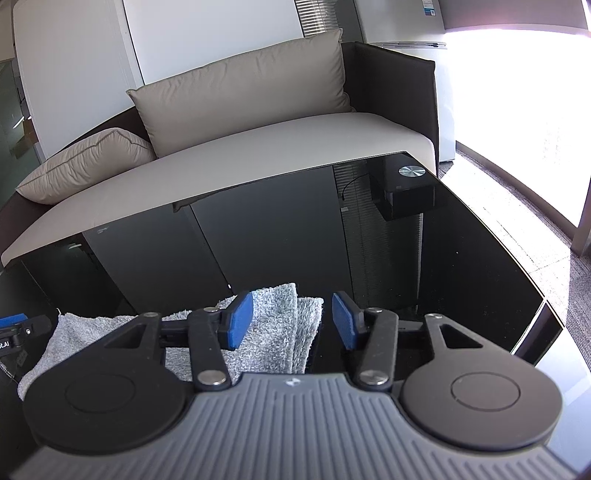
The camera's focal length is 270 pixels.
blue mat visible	No
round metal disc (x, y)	(412,172)
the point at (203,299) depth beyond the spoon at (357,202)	No spoon in this image
